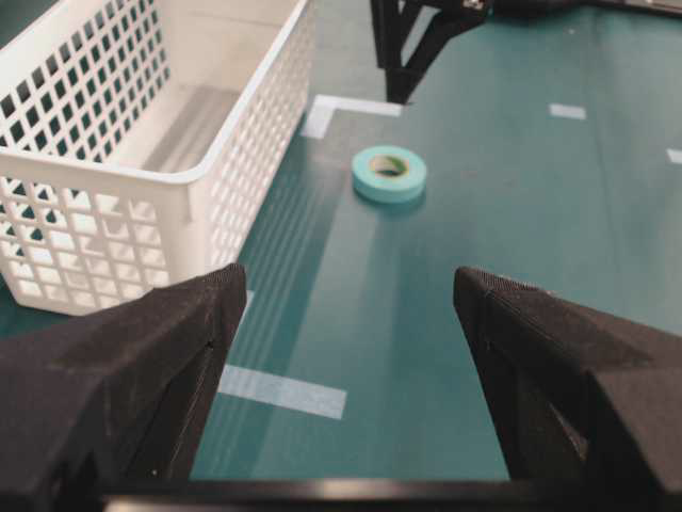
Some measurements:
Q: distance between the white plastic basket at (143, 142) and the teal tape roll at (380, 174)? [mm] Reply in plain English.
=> distance from the white plastic basket at (143, 142) to the teal tape roll at (380, 174) is roughly 174 millimeters
